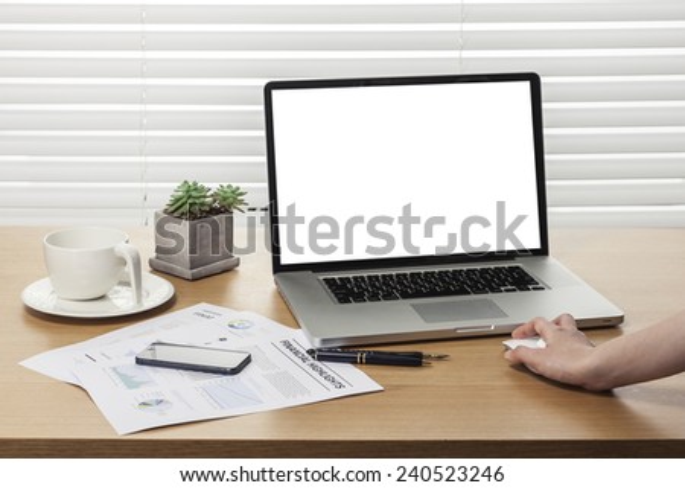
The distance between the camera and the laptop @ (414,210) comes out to 2.08 meters.
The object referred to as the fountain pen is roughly 0.14 meters long.
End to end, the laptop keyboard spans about 0.25 meters.
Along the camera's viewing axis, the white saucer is 1.93 meters out.
